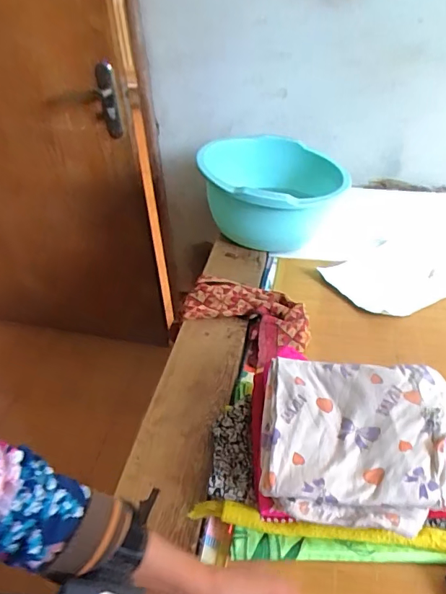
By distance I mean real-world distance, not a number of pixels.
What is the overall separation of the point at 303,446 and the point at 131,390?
1.451m

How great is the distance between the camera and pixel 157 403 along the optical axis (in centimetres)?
79.4

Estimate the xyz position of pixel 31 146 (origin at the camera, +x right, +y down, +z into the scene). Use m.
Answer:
(-0.578, -0.447, 1.547)

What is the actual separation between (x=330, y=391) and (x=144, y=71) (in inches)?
43.46

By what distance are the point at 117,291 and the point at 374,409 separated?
1.371 metres

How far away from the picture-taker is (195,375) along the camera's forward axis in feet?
2.738

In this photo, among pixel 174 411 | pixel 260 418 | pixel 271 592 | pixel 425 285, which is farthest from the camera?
pixel 425 285

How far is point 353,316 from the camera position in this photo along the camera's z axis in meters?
0.975

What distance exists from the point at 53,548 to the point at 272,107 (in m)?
1.293

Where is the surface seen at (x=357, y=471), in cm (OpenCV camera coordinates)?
(16.9, 21.9, 55.1)

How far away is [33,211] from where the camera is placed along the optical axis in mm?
1693

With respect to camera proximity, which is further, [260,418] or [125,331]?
[125,331]

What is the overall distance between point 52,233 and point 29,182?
182 millimetres

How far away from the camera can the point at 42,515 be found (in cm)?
35.8

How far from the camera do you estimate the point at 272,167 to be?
124.8 centimetres

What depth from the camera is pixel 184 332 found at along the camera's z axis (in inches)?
36.18

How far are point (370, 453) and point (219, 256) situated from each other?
698 millimetres

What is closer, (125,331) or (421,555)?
(421,555)

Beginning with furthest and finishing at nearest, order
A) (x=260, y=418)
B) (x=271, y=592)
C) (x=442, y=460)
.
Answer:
(x=260, y=418)
(x=442, y=460)
(x=271, y=592)

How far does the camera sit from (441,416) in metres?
0.586

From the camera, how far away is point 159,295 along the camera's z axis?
5.999ft

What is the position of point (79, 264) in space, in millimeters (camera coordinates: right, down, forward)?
(-523, -111, 1788)

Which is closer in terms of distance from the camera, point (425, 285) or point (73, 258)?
point (425, 285)
